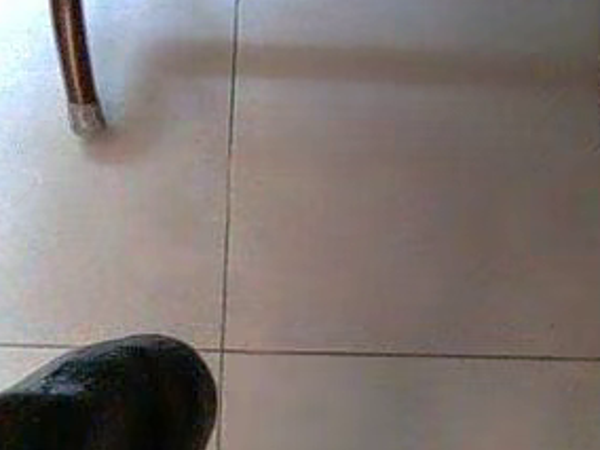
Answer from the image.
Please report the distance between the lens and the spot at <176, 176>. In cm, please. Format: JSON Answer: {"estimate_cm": 70.7}
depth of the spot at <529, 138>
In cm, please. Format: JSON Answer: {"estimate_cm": 68.6}
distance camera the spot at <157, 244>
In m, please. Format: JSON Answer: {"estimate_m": 0.699}
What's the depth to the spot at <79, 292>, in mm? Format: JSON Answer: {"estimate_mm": 699}
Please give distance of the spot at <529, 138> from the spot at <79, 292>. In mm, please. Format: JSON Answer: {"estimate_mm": 381}
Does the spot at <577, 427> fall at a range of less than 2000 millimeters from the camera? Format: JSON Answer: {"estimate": true}
